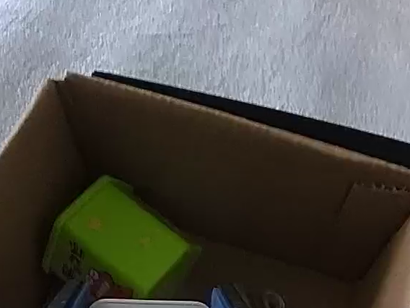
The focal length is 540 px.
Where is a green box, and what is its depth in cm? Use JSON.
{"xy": [119, 242], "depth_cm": 21.2}
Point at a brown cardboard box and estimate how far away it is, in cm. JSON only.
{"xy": [231, 151], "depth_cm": 20.4}
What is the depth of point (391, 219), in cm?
19.2
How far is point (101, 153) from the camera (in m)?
0.24
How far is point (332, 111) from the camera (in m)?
0.33
